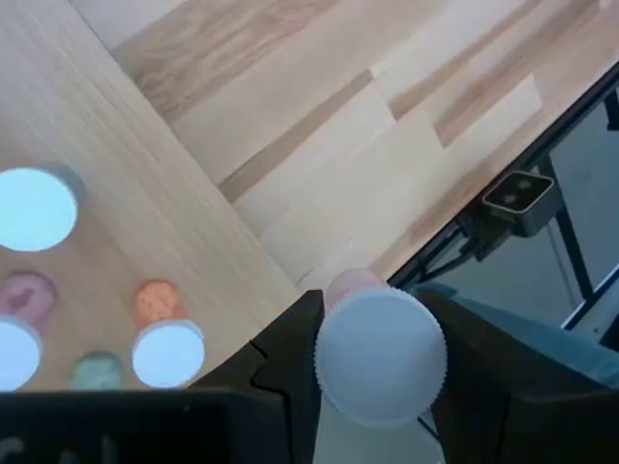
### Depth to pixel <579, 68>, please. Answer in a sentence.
The camera is 0.368 m from pixel <579, 68>.

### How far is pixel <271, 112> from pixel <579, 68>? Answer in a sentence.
That's roughly 0.298 m.

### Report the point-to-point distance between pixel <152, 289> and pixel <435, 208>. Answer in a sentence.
I get 0.223 m.

